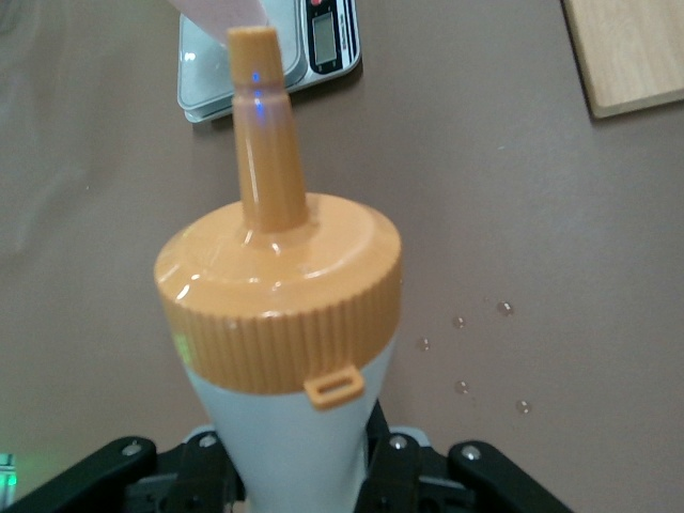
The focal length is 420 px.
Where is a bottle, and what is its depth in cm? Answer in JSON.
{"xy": [279, 288], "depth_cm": 7.2}
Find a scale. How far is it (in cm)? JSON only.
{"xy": [319, 42], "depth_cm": 40.6}
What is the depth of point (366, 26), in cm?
41.5
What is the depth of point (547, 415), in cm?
28.6
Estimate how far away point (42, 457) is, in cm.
44.3
